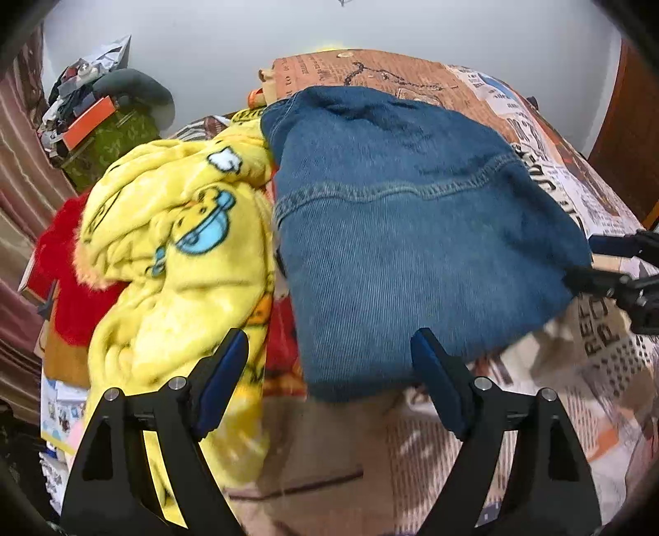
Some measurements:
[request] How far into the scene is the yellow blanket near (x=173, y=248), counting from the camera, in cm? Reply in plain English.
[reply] The camera is separated from the yellow blanket near (x=173, y=248) by 18.5 cm.
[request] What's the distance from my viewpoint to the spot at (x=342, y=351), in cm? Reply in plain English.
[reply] The camera sees the spot at (x=342, y=351) at a depth of 12.6 cm.
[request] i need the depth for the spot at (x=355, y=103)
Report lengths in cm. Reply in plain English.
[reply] The distance between the lens and the spot at (x=355, y=103) is 20.5 cm.
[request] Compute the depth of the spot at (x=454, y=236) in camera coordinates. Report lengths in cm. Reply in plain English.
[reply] Looking through the camera, the spot at (x=454, y=236) is about 15.8 cm away.
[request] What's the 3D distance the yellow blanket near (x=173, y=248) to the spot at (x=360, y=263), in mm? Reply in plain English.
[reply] The Euclidean distance from the yellow blanket near (x=173, y=248) to the spot at (x=360, y=263) measures 156 mm.
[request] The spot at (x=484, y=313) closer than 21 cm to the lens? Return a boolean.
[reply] true
